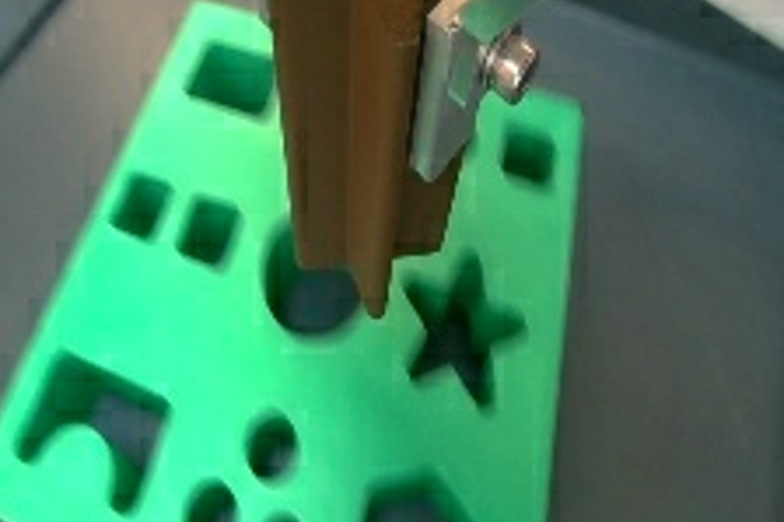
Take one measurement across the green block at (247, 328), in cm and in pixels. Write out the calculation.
True size ~ 23.4 cm
Edge pixels: (61, 278), (555, 412)
Apparent size = sqrt((555 - 61)**2 + (412 - 278)**2) = 512 px
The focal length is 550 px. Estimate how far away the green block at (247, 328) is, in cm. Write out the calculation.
Depth = focal length * true size / apparent size = 550 * 23.4 / 512 = 25.1 cm
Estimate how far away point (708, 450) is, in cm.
26.5
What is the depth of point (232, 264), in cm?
26.6
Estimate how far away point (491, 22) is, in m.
0.101
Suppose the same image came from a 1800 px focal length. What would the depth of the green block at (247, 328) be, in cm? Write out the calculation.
Depth = focal length * true size / apparent size = 1800 * 23.4 / 512 = 82.3 cm
